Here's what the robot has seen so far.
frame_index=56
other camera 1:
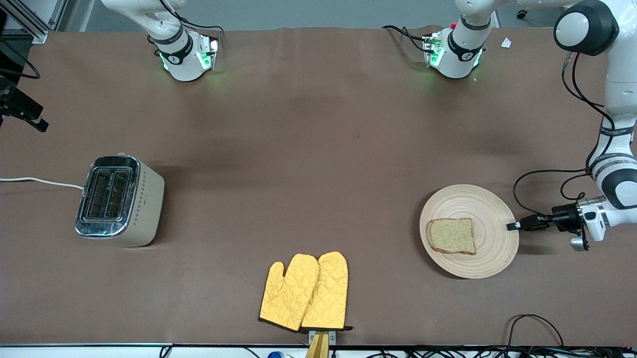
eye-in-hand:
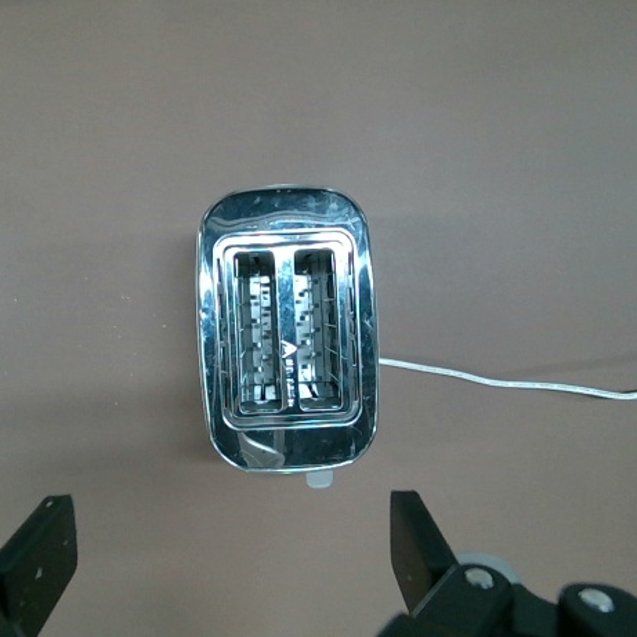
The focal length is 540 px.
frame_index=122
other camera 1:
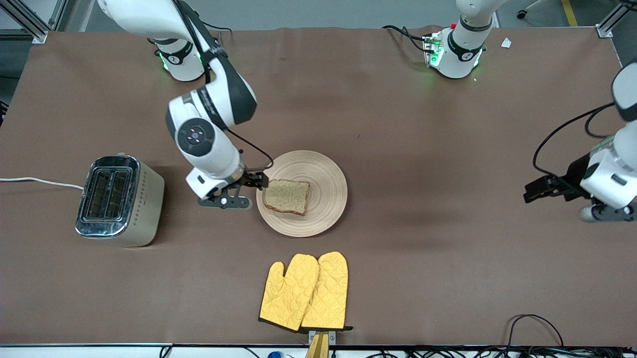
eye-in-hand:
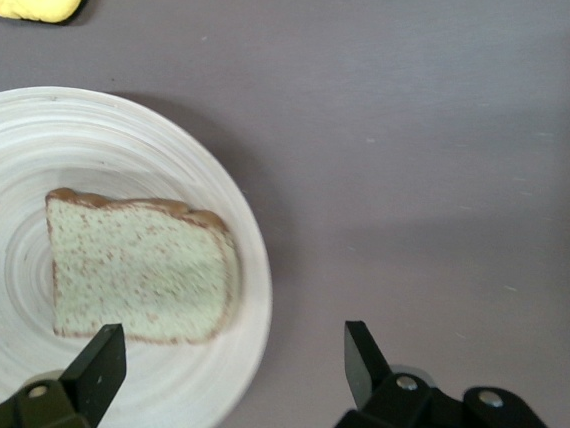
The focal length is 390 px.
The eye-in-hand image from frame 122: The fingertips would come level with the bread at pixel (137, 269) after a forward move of 0.12 m.
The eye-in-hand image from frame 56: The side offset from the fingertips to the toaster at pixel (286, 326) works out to 0.03 m to the right.
